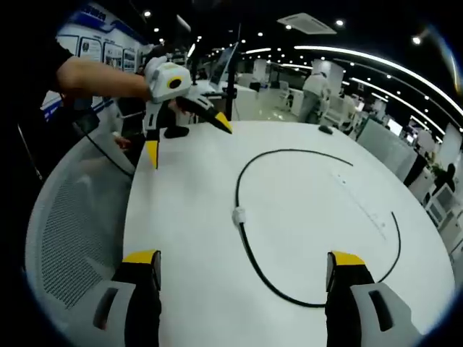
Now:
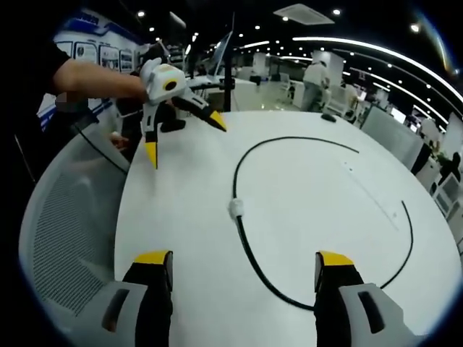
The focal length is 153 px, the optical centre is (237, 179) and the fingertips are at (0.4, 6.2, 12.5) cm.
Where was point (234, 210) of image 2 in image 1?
[237, 217]
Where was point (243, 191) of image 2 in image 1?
[245, 200]
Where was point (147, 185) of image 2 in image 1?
[152, 188]
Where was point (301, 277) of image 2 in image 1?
[301, 279]
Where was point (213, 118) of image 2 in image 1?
[218, 119]
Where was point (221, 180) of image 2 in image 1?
[225, 188]
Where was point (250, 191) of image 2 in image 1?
[252, 200]
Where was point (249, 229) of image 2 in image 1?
[250, 235]
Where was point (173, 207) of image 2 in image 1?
[179, 211]
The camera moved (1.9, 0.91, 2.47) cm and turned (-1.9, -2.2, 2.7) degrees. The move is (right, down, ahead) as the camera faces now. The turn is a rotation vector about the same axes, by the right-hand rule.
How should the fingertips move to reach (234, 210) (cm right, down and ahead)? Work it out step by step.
Match in image 1: (237, 217)
Lens distortion: small
Corrected for the turn = (237, 217) rotated by (1.9, 2.2, -2.7) degrees = (245, 212)
Disparity in x = 245 - 234 = 11 px
Pixels from centre = 245 - 237 = 8 px
Depth = (focal length * move right - pixels from centre * move ahead) / disparity = (153 * 1.9 - 8 * 2.47) / 11 = (290.7 - 19.76) / 11 = 270.94 / 11 = 24.6 cm
Right of the camera = (x - centre x) * depth / focal length = (234 - 237) * 24.6 / 153 = -0.5 cm
Down from the camera = (y - centre y) * depth / focal length = (210 - 179) * 24.6 / 153 = 5.0 cm
Offset = (right, down, depth) - fingertips = (-0.5, 5.0, 24.6) - (0.4, 6.2, 12.5) = (-0.9, -1.2, 12.1) cm
Would the fingertips close on that exact spot? no
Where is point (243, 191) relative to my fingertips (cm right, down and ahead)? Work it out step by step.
Match in image 1: (245, 200)
Lens distortion: small
Corrected for the turn = (245, 200) rotated by (1.9, 2.2, -2.7) degrees = (252, 194)
Disparity in x = 252 - 243 = 9 px, too small to triangulate
Depth ~ 29.6 cm
Right of the camera = (x - centre x) * depth / focal length = (243 - 237) * 29.6 / 153 = 1.2 cm
Down from the camera = (y - centre y) * depth / focal length = (191 - 179) * 29.6 / 153 = 2.3 cm
Offset = (right, down, depth) - fingertips = (1.2, 2.3, 29.6) - (0.4, 6.2, 12.5) = (0.8, -3.9, 17.1) cm
Would the fingertips close on that exact spot? no
